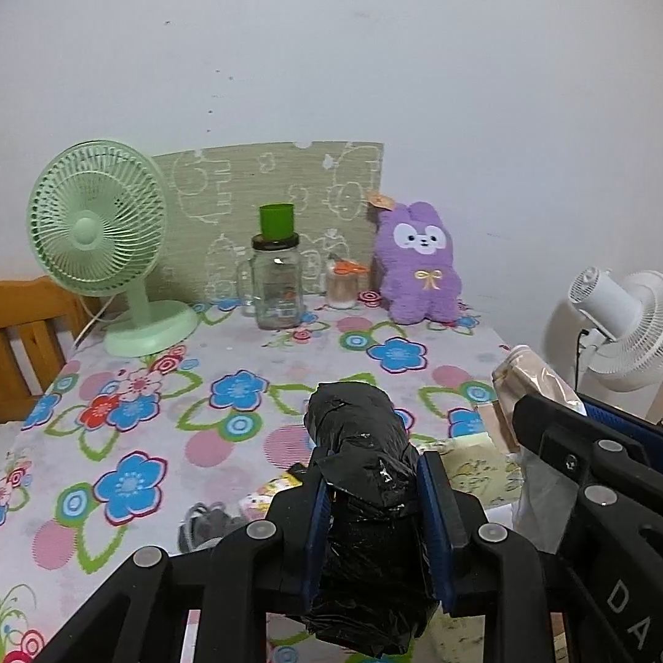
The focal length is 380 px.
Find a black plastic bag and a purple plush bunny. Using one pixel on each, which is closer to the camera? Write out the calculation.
Black plastic bag: pixel (373, 601), depth ≈ 9.6 cm
Purple plush bunny: pixel (414, 248), depth ≈ 59.1 cm
Comparison: 9.6 < 59.1
Closer: black plastic bag
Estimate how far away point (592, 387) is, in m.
1.028
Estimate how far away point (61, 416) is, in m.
0.368
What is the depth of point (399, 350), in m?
0.536
